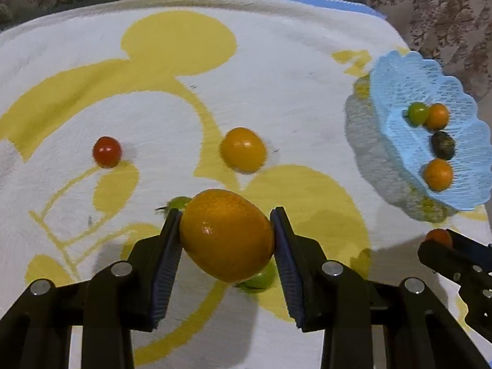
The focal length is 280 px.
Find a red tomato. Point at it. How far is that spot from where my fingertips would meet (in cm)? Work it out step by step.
Where the fingertips would meet: pixel (226, 217), depth ~ 13.1 cm
Red tomato: pixel (106, 150), depth ~ 24.4 cm
Ahead = object depth - fingertip depth = 24.4 - 13.1 = 11.3 cm
Right of the fingertips ~ -11.1 cm
Down from the fingertips ~ -2.9 cm
Distance = sqrt(ahead**2 + right**2 + down**2) = sqrt(11.3**2 + (-11.1)**2 + (-2.9)**2) = 16.1 cm
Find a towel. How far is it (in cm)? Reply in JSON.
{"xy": [10, 200], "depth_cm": 22.1}
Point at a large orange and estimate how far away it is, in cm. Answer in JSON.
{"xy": [225, 234], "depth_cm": 9.6}
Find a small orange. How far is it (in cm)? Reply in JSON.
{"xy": [438, 173], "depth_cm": 24.4}
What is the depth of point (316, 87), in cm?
32.1
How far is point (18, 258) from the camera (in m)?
0.197
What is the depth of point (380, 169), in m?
0.274
